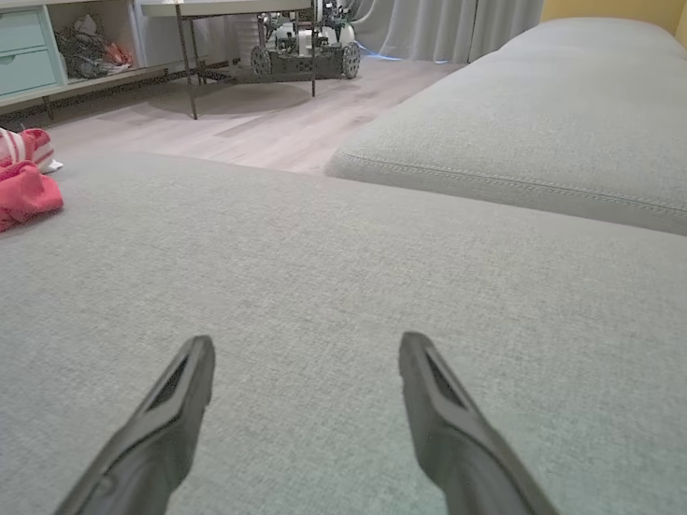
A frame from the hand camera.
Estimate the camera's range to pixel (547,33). roughly 171.7 cm
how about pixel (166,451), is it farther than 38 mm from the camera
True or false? true
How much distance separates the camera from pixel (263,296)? roughly 24.5 cm
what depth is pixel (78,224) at roughly 33.1 cm
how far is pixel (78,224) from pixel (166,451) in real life roughly 31.2 cm
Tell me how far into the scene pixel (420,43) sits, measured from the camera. roughly 376.5 cm
